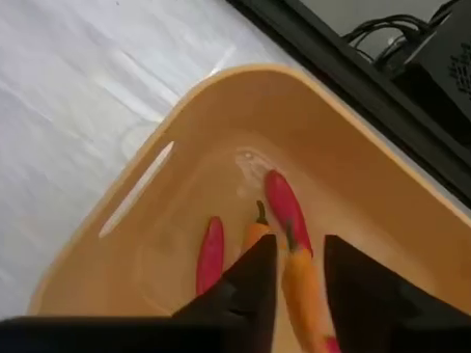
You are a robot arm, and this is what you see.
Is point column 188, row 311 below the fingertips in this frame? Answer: Yes
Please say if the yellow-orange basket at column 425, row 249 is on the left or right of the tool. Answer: Right
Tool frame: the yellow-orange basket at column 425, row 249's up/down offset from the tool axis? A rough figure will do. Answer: Down by 5 cm
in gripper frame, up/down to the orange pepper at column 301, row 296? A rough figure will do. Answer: Down by 7 cm
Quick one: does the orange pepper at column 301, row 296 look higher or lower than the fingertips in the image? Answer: Lower
